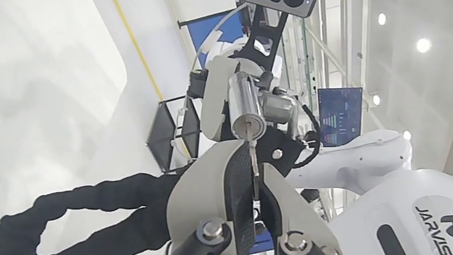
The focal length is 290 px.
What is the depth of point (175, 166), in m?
2.785
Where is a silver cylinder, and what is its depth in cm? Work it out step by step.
Pixel: (248, 124)
Opposite edges: (228, 109), (259, 103)
Size in pixels = √((259 - 228)² + (109 - 103)²) = 32 px
Physical size ≈ 1.8 cm
Distance from the camera = focal length × physical size / size in pixels = 290 × 1.8 / 32 = 16.3 cm
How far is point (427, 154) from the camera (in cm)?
567.0
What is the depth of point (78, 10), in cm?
49.9
